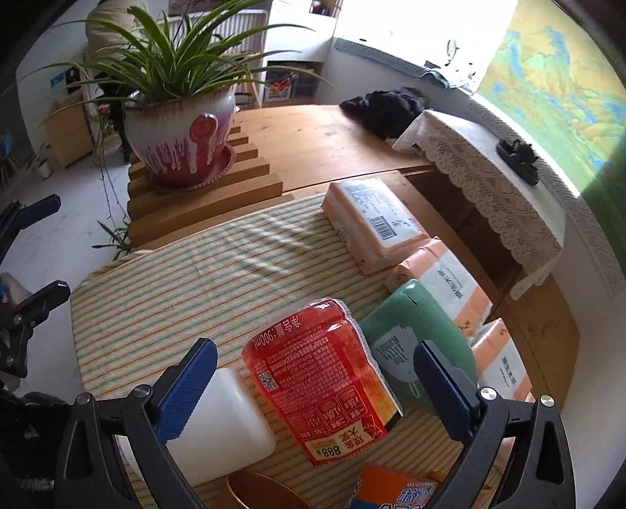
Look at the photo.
How much more depth does the surface at column 451, row 199 have than the surface at column 192, row 288?
87.3 centimeters

How much more depth does the surface at column 285, row 218 have than the surface at column 381, row 261?
4.4 centimeters

How much more depth does the surface at column 360, row 185 have than the surface at column 420, row 464?
10.8 centimeters

